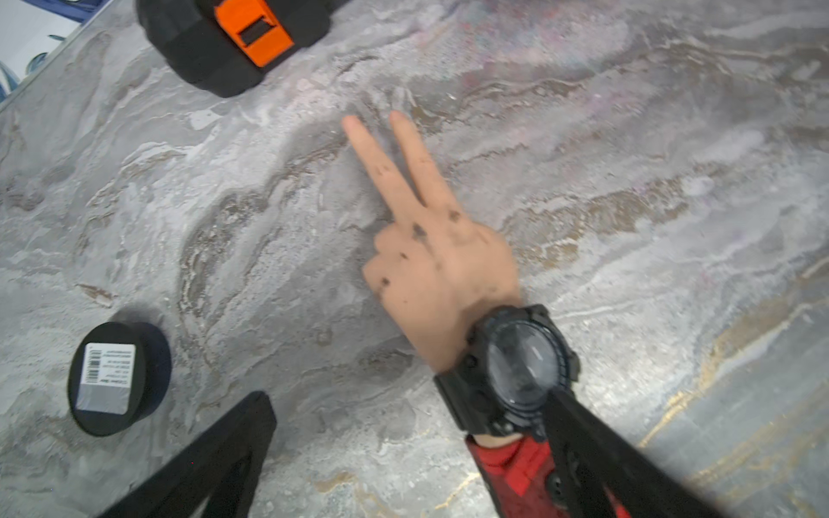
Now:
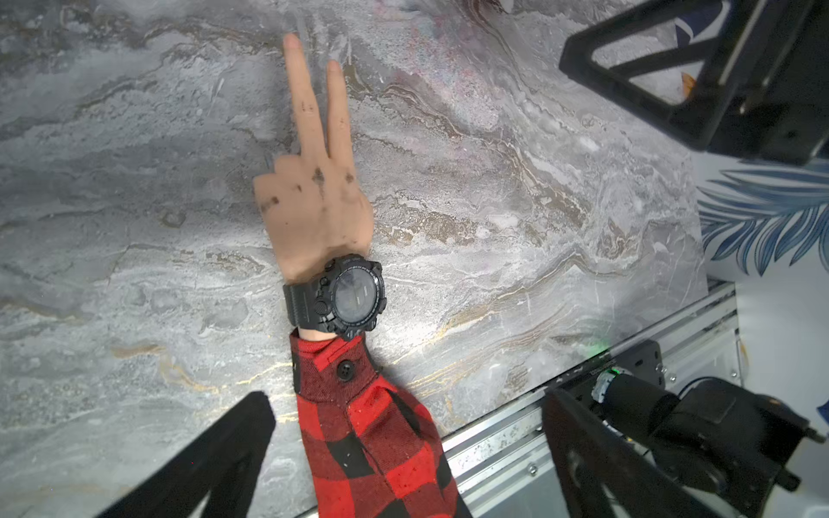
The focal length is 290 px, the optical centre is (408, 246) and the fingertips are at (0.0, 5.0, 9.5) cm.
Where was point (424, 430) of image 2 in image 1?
out of view
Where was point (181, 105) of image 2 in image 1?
[300, 234]
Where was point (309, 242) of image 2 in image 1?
[437, 314]
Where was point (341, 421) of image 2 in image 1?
out of view
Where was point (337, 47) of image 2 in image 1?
[397, 101]
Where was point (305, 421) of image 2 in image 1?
out of view
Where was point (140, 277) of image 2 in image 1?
[315, 403]
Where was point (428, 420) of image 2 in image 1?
out of view
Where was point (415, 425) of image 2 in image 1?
out of view
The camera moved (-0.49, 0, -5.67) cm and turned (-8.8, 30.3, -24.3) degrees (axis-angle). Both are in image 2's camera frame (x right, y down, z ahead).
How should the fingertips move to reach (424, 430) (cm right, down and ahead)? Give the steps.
In image 1: out of view, so can't triangulate
Depth ≈ 22.8 cm
Right of the camera ≈ 1.3 cm
Down from the camera ≈ 13.6 cm
Offset = (right, down, depth) - fingertips = (1.3, 13.6, 22.8) - (0.0, 5.0, 9.5) = (1.3, 8.6, 13.3) cm
Is that point where the fingertips would close? no
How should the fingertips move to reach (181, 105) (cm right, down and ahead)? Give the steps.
In image 1: (300, 234)
Lens distortion: small
Without the rotation = (300, 234) rotated by (8.8, -30.3, 24.3) degrees = (88, 62)
Disparity in x = 88 - 181 = -93 px
Pixels from centre = 88 - 408 = -320 px
Depth = (focal length × move right - pixels from centre × move ahead) / disparity = (290 × (-0.49) - (-320) × (-5.67)) / (-93) = (-142.1 - 1814.4) / (-93) = -1956.5 / (-93) = 21.0 cm
Right of the camera ≈ -16.5 cm
Down from the camera ≈ -9.6 cm
Offset = (right, down, depth) - fingertips = (-16.5, -9.6, 21.0) - (0.0, 5.0, 9.5) = (-16.5, -14.6, 11.5) cm
Is that point where the fingertips would close? no
